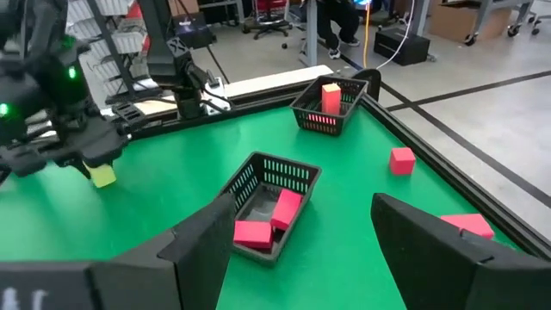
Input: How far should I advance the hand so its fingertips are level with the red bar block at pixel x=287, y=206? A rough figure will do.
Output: approximately 0.23 meters
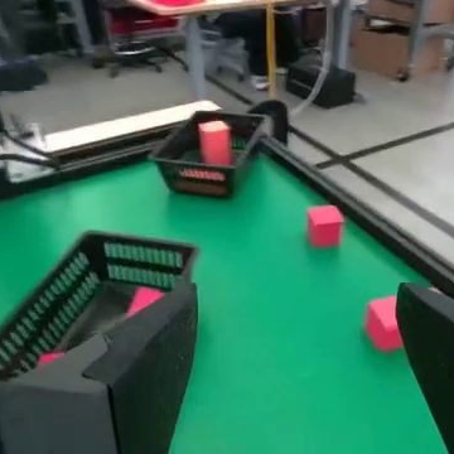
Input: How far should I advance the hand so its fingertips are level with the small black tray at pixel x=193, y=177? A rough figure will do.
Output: approximately 0.38 meters
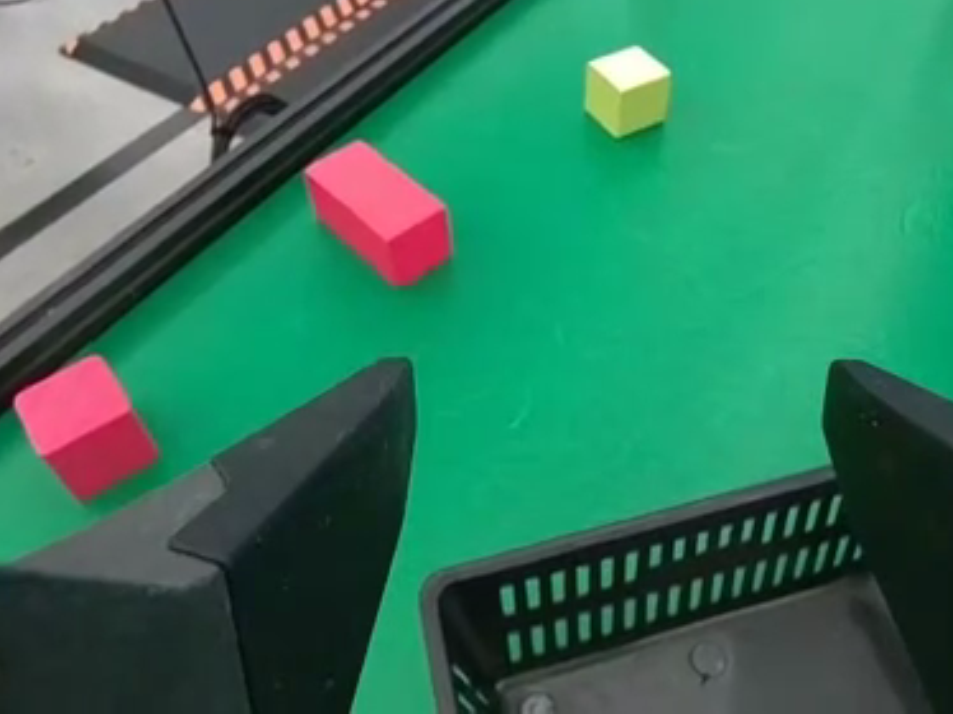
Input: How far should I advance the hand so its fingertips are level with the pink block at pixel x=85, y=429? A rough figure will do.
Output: approximately 0.14 meters
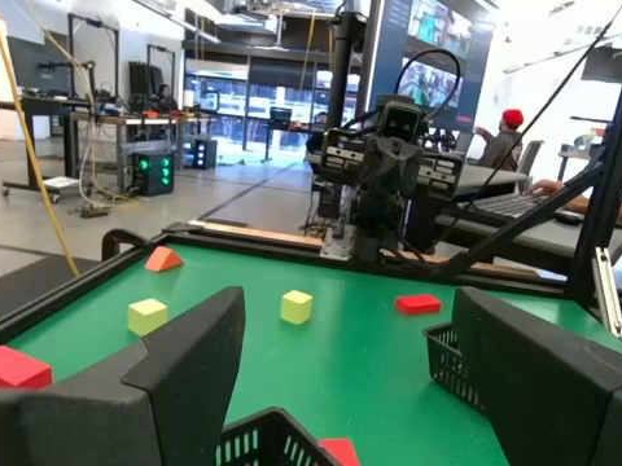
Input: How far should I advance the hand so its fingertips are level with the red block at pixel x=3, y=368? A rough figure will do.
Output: approximately 0.19 meters
